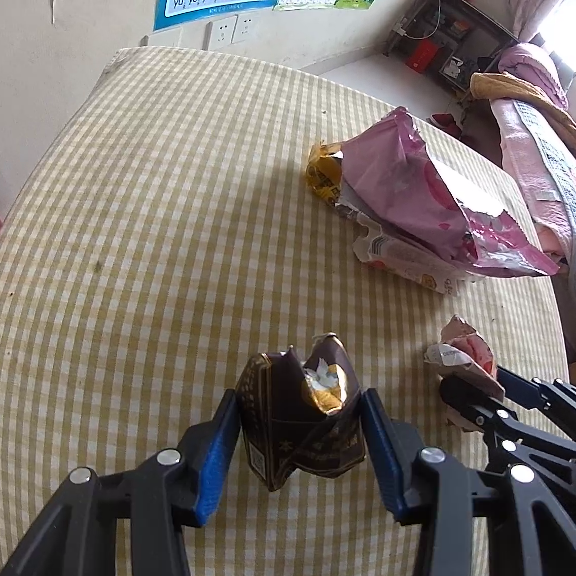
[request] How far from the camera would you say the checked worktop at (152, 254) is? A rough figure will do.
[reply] ~16 cm
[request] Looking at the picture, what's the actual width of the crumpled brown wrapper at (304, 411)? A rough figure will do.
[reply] ~4 cm
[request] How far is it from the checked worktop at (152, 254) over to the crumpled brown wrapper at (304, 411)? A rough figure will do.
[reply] ~12 cm
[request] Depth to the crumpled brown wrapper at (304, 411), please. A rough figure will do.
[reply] ~9 cm
